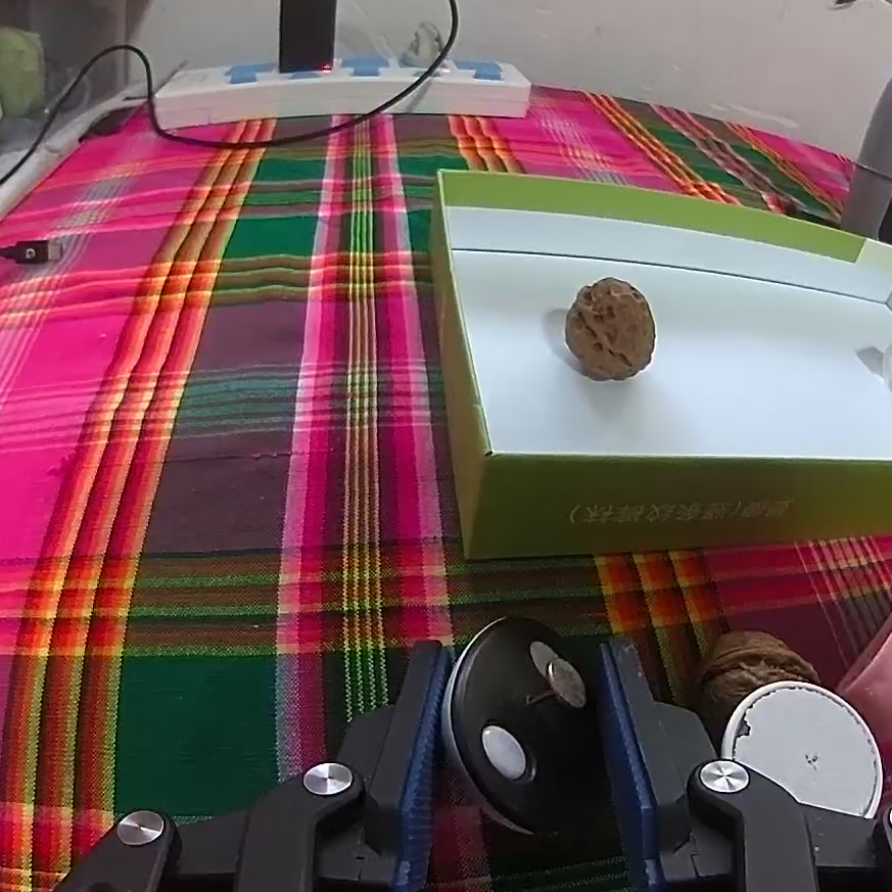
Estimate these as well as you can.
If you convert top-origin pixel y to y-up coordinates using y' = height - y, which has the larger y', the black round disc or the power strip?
the power strip
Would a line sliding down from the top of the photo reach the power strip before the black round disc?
yes
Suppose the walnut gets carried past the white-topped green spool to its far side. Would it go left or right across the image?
right
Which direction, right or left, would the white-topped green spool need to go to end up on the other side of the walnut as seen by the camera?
left
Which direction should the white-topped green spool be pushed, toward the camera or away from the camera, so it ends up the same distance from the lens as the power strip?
away from the camera
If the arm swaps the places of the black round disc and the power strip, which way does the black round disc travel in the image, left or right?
left
